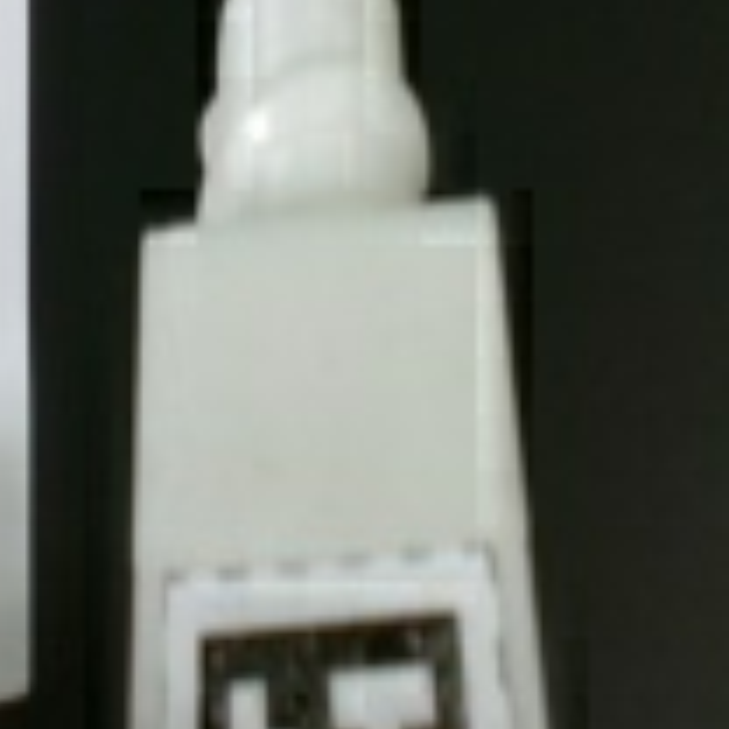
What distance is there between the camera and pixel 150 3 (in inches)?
8.73

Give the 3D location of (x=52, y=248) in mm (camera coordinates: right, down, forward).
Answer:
(-58, -12, 201)

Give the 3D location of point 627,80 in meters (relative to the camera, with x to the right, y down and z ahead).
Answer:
(0.051, -0.032, 0.223)

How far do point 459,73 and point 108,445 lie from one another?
8.1 centimetres

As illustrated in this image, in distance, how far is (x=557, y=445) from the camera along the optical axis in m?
0.195

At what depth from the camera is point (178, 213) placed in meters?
0.206

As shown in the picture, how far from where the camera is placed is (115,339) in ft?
0.643

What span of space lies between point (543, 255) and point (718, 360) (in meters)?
0.032

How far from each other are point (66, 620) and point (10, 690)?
0.011 meters

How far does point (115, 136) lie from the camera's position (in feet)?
0.691

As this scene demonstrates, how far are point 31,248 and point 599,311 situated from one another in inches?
4.10

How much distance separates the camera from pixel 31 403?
191 mm

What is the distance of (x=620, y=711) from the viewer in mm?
181

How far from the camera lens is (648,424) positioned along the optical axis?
0.650 ft

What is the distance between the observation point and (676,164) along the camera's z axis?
217 millimetres

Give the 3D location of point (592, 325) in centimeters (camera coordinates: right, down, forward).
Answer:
(4.1, -0.4, 20.4)
